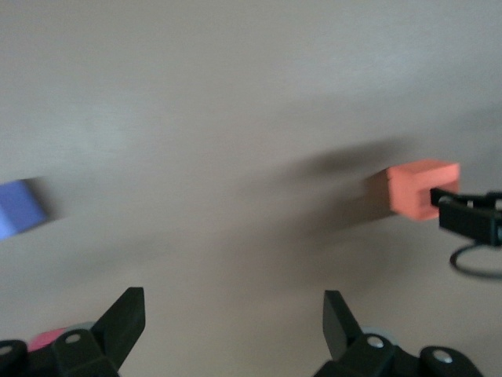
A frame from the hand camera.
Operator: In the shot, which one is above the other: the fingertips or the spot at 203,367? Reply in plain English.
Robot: The fingertips appear above the spot at 203,367 in the shot.
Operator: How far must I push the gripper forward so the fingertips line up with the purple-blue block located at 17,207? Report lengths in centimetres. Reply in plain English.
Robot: Counting only the direction the gripper points, the purple-blue block located at 17,207 is ahead of the jaw tips by 20.2 centimetres.
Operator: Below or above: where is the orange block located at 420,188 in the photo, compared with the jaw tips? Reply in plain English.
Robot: The orange block located at 420,188 appears above the jaw tips in the photo.
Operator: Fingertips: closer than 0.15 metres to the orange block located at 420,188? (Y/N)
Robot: N.
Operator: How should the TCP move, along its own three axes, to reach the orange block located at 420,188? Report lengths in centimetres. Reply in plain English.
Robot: The TCP reaches the orange block located at 420,188 after a tool-frame translation of 21.2 centimetres right, 4.9 centimetres up and 20.9 centimetres forward.
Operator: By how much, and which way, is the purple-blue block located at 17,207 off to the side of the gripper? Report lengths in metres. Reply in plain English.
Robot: The lateral offset of the purple-blue block located at 17,207 from the gripper fingertips is 0.275 metres left.
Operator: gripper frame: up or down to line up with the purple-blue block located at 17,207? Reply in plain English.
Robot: In the gripper frame, the vertical direction toward the purple-blue block located at 17,207 is up.
